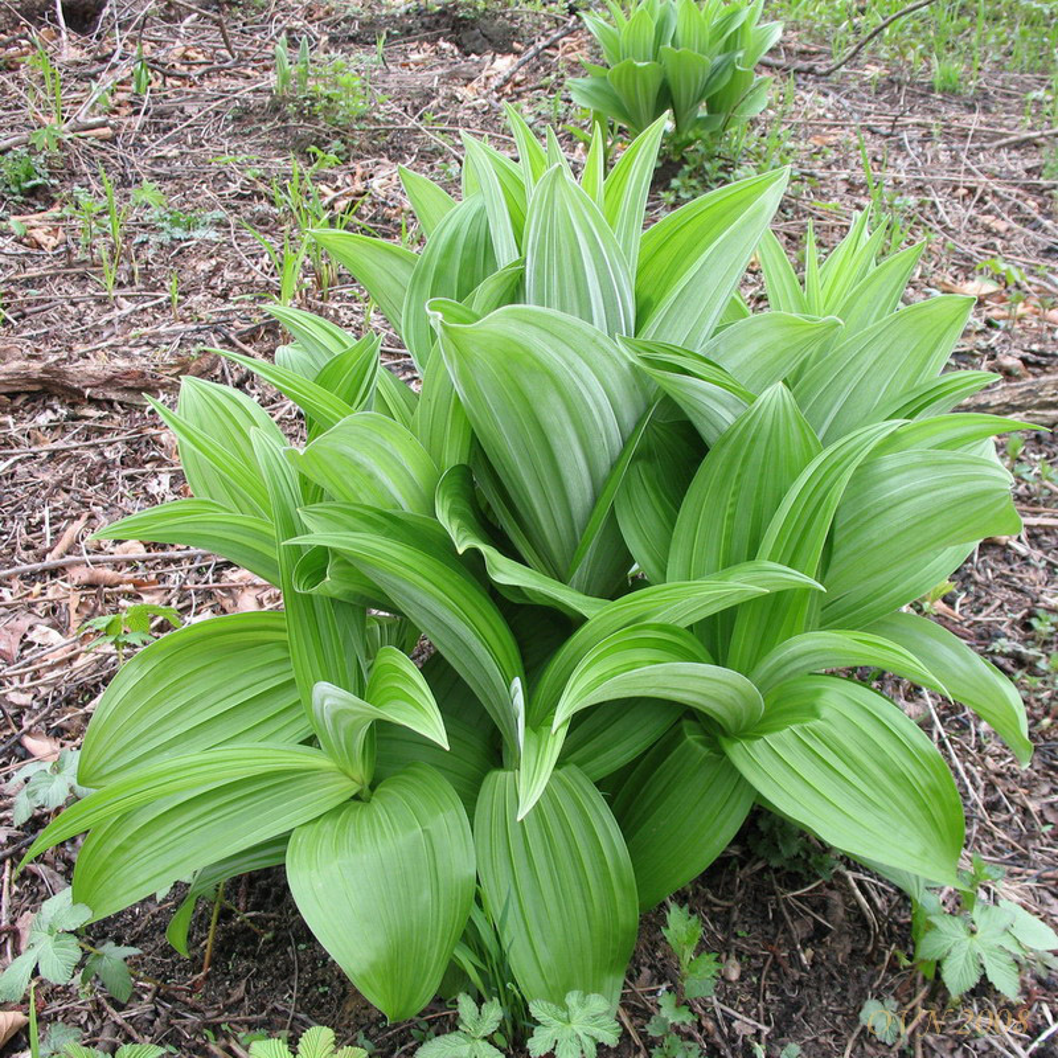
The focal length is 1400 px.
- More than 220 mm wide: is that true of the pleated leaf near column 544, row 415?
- no
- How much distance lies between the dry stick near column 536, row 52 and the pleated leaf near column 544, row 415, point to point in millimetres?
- ~1932 mm
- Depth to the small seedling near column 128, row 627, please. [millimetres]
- ~1338 mm
